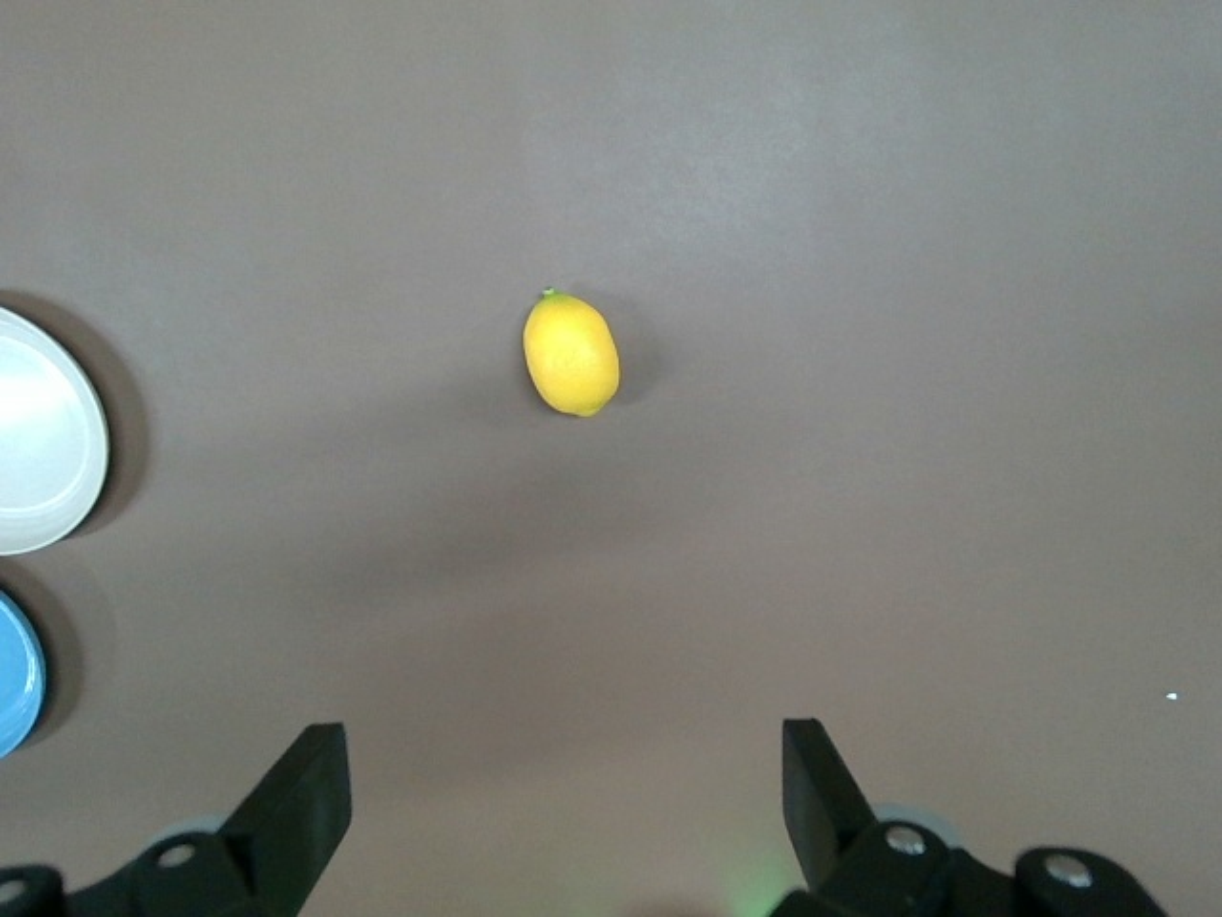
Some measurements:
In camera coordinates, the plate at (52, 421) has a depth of 55.6 cm.
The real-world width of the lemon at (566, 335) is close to 6.1 cm.
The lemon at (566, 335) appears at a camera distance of 49.1 cm.
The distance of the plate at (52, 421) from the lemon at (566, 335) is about 40.4 cm.
